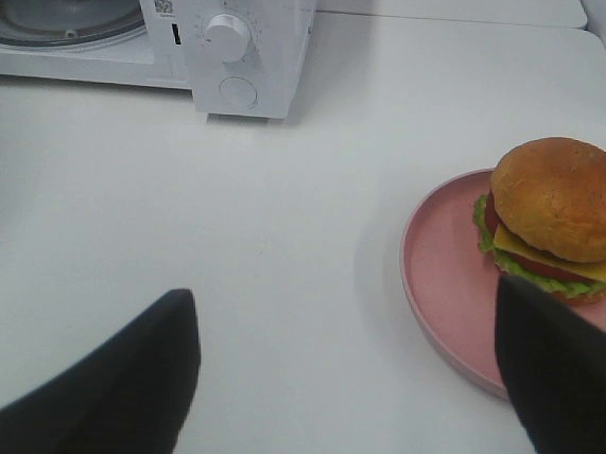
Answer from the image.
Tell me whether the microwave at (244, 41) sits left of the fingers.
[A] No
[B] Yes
[B] Yes
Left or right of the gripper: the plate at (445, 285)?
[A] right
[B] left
[A] right
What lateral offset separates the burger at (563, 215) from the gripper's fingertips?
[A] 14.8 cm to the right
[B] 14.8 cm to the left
[A] 14.8 cm to the right
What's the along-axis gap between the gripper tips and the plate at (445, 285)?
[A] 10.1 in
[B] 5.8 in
[A] 10.1 in
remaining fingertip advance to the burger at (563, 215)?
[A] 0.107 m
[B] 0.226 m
[B] 0.226 m
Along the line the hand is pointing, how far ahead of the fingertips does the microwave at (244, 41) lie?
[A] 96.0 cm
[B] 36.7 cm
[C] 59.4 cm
[B] 36.7 cm
